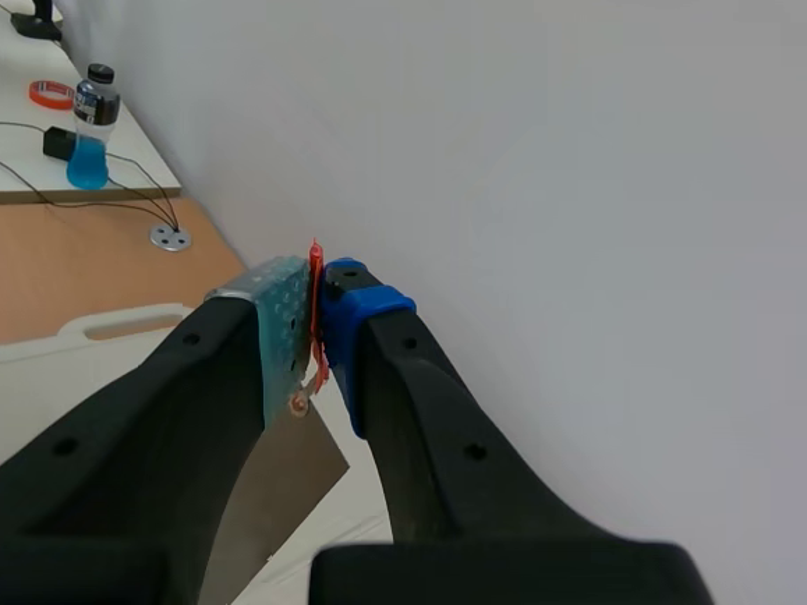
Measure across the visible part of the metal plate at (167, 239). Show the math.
Actual size ≈ 7.1 cm
Edge pixels: (151, 232), (190, 244)
Apparent size = √((190 − 151)² + (244 − 232)²) = 41 px
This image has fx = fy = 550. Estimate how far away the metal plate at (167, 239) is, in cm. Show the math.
Depth = focal length × actual size ÷ apparent size = 550 × 7.1 ÷ 41 = 95.2 cm
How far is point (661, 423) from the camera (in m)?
0.531
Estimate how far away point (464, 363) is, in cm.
69.6
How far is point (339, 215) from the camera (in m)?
0.820
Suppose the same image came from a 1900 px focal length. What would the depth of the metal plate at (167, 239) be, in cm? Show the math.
Depth = focal length × actual size ÷ apparent size = 1900 × 7.1 ÷ 41 = 329.0 cm
